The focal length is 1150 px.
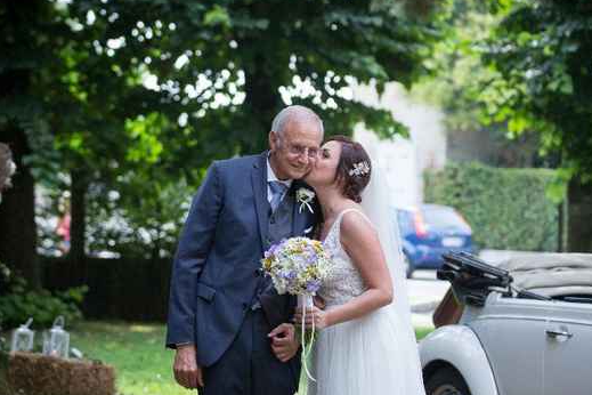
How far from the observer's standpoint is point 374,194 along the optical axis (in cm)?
574

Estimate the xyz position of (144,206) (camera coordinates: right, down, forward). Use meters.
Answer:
(-2.66, 0.15, 20.27)

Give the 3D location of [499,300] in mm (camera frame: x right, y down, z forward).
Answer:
(1389, 706, 7825)

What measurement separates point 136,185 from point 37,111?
14.4ft

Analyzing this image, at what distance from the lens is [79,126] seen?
685 inches

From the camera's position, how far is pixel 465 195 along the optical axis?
3970cm

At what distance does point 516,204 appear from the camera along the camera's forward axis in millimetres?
38058

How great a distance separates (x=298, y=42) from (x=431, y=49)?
8.48 ft

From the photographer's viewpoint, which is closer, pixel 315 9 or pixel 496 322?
pixel 496 322

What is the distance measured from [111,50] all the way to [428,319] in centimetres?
689

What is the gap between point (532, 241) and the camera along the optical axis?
3757cm

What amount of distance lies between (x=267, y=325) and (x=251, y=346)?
13 centimetres

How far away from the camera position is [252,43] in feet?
52.8

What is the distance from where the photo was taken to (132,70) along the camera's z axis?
18.1m

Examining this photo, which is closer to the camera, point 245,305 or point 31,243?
point 245,305

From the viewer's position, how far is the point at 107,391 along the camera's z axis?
1009 cm

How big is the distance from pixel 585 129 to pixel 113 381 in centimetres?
947

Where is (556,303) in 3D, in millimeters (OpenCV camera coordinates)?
(1669, 677, 7331)

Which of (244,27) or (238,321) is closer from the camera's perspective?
(238,321)

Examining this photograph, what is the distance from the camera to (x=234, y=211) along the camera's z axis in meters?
5.20

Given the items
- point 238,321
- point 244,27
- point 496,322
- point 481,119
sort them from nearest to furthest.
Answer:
point 238,321 < point 496,322 < point 244,27 < point 481,119

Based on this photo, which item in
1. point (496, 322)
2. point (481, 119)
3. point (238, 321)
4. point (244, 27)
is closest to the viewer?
point (238, 321)

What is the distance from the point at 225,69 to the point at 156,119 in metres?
1.46
